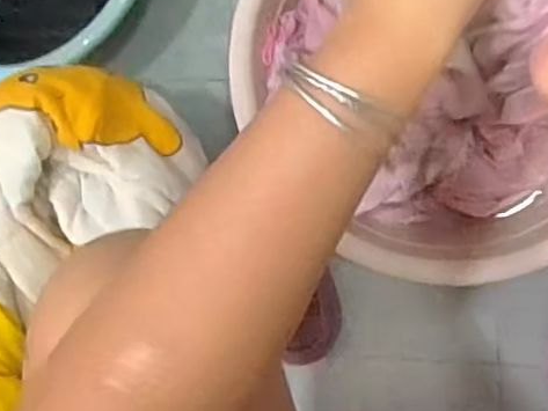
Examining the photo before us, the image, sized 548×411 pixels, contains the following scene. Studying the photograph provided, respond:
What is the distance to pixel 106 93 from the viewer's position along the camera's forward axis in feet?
1.801

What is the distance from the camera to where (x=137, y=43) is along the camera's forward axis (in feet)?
2.515

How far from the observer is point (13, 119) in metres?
0.518

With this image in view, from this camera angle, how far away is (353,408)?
0.762 m

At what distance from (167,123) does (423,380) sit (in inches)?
15.41

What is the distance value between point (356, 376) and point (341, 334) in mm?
49

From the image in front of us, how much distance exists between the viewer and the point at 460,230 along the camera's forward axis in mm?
679

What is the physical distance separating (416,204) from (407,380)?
7.99 inches

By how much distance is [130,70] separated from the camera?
0.754 meters

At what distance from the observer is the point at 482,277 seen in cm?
61.4

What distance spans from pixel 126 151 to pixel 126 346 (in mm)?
340

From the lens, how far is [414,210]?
0.682 metres

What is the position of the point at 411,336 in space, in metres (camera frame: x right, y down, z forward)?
(0.150, 0.140, 0.753)

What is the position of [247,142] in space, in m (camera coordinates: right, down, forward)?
(-0.010, -0.024, 0.259)

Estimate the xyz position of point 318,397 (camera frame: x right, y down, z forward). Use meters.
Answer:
(0.049, 0.205, 0.762)

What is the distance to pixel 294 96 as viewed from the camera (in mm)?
256
